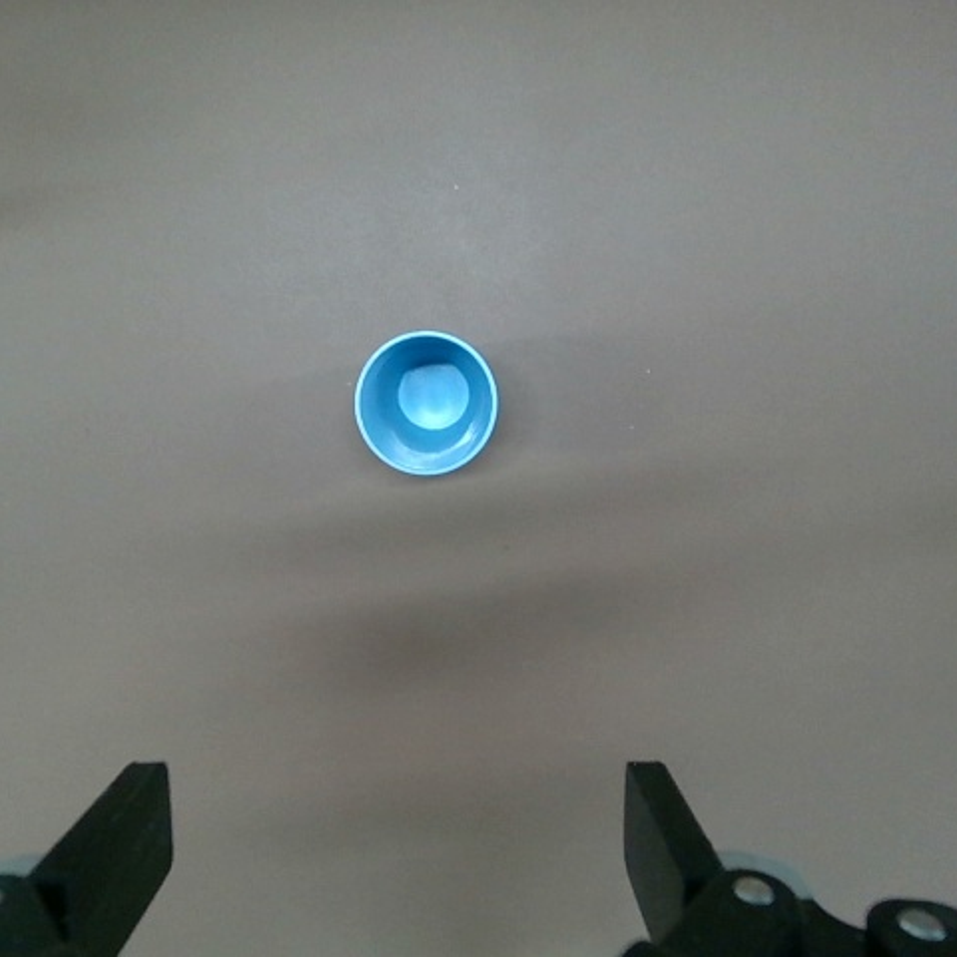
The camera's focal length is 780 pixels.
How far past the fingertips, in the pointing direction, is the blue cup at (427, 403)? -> 37.2 centimetres
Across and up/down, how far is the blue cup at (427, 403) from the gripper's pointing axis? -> left by 0.5 centimetres, up by 8.7 centimetres
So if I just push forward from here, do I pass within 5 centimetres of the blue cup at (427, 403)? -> no
